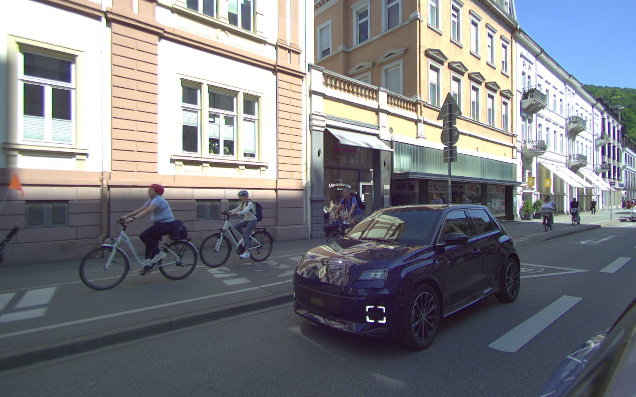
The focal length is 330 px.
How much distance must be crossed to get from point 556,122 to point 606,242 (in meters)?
26.0

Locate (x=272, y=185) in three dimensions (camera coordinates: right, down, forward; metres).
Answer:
(-1.42, -0.30, 11.35)

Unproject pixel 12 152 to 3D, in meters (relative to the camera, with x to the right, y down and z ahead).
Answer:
(-6.52, -0.87, 7.12)

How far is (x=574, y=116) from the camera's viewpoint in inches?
1400

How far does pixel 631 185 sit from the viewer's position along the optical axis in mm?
64931

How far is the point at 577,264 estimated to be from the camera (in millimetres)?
7897

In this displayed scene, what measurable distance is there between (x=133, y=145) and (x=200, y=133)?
1.94 meters

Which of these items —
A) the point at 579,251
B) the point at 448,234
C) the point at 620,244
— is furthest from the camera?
the point at 620,244

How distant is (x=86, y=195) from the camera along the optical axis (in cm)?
796

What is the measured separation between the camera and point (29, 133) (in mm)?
7519

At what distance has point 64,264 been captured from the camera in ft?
23.9

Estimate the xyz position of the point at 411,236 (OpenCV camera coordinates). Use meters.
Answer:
(1.63, 0.66, 5.50)

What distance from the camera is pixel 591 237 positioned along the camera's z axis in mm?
14332

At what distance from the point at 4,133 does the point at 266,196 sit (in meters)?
6.67

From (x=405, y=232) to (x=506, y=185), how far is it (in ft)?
73.9

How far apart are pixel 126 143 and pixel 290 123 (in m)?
5.34

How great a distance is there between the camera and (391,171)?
15.4 meters

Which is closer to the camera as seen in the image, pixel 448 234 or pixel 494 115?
pixel 448 234

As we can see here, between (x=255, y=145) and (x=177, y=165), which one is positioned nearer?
(x=177, y=165)

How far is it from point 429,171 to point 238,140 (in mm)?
10919

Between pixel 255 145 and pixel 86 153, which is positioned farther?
pixel 255 145

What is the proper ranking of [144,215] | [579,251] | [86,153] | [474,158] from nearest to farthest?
1. [144,215]
2. [86,153]
3. [579,251]
4. [474,158]

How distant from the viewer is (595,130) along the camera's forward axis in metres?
44.4
